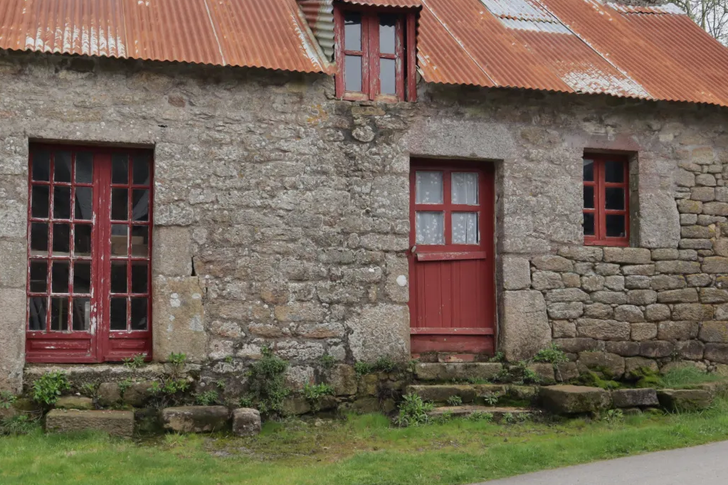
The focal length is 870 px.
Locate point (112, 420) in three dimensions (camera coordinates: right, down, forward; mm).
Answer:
(-2400, 1701, 8168)

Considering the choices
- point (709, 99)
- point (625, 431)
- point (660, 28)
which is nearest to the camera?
point (625, 431)

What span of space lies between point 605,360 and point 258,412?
420 cm

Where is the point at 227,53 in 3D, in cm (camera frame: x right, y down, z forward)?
(-146, -201, 936)

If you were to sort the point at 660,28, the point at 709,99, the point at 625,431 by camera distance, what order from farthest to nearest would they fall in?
the point at 660,28, the point at 709,99, the point at 625,431

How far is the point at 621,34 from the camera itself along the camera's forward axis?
12.5 meters

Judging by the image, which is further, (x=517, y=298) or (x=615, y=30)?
(x=615, y=30)

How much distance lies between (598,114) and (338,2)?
337cm

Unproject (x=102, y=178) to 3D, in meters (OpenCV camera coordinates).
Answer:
(-2.75, -0.67, 9.11)

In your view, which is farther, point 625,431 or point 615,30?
point 615,30

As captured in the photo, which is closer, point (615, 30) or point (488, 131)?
point (488, 131)

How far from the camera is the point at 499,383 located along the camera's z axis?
9788 millimetres

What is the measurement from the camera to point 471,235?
10363mm

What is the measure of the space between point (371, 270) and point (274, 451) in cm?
246

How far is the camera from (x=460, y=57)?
10496mm

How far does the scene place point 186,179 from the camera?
9.05 m

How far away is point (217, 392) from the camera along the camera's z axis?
29.1 ft

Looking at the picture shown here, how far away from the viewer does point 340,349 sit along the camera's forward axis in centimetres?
939

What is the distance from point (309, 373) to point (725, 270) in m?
5.41

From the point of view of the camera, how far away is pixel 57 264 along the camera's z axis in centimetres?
889

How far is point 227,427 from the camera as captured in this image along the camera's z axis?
28.4 ft

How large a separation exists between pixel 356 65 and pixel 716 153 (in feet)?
15.3

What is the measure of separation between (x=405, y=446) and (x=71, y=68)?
16.5 ft
